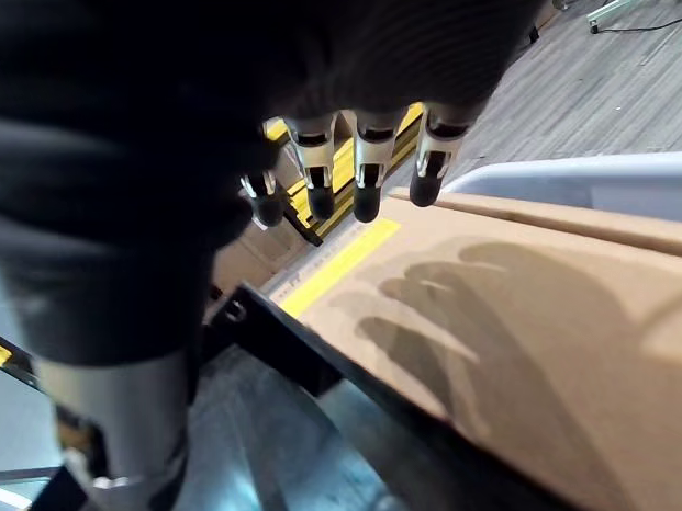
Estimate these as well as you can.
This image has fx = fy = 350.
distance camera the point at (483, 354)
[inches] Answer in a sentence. In camera coordinates, the point at (483, 354) has a depth of 5.5 inches.
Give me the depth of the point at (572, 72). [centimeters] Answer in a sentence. The depth of the point at (572, 72) is 143.0 centimeters.
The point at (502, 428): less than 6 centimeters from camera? Nope
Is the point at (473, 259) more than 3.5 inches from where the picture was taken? Yep
